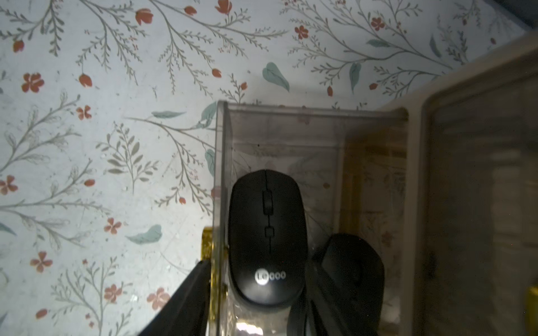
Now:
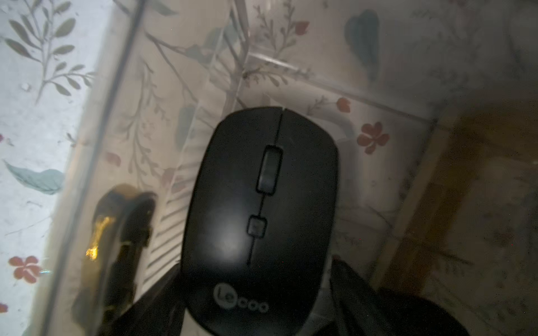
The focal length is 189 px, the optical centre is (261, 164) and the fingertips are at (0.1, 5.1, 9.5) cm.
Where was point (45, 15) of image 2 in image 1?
[124, 148]
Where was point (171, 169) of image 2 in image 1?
[213, 188]
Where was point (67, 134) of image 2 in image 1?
[154, 201]
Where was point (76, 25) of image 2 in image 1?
[140, 144]
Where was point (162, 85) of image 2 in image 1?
[193, 148]
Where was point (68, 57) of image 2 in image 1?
[141, 161]
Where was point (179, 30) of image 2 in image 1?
[189, 119]
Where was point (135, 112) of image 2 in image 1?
[182, 169]
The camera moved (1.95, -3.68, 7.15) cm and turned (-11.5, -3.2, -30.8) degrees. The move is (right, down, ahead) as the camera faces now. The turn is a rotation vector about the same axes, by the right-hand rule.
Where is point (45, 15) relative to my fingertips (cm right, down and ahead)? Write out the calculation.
In image 1: (124, 148)
Lens distortion: small
Without the rotation = (124, 148) rotated by (11.5, 3.2, 30.8) degrees = (168, 42)
Disparity in x = 168 - 45 = 123 px
Pixels from centre = 168 - 261 = -93 px
Depth = (focal length * move right - pixels from centre * move ahead) / disparity = (189 * 1.95 - (-93) * 7.15) / 123 = (368.55 - (-664.95)) / 123 = 1033.5 / 123 = 8.4 cm
Right of the camera ~ -9.6 cm
Down from the camera ~ -6.2 cm
From the fingertips = (right, down, depth) - fingertips = (-9.6, -6.2, 8.4) - (0.1, 5.1, 9.5) = (-9.7, -11.3, -1.1) cm
Would closing now pinch that exact spot? no
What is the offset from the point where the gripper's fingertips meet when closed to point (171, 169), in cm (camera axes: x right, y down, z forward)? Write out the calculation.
In image 1: (213, 188)
Lens distortion: small
Without the rotation = (213, 188) rotated by (11.5, 3.2, 30.8) degrees = (228, 127)
Disparity in x = 228 - 171 = 57 px
Pixels from centre = 228 - 261 = -33 px
Depth = (focal length * move right - pixels from centre * move ahead) / disparity = (189 * 1.95 - (-33) * 7.15) / 57 = (368.55 - (-235.95)) / 57 = 604.5 / 57 = 10.6 cm
Right of the camera = (x - centre x) * depth / focal length = (171 - 261) * 10.6 / 189 = -5.0 cm
Down from the camera = (y - centre y) * depth / focal length = (169 - 164) * 10.6 / 189 = 0.3 cm
From the fingertips = (right, down, depth) - fingertips = (-5.0, 0.3, 10.6) - (0.1, 5.1, 9.5) = (-5.1, -4.8, 1.1) cm
Would closing now pinch that exact spot? no
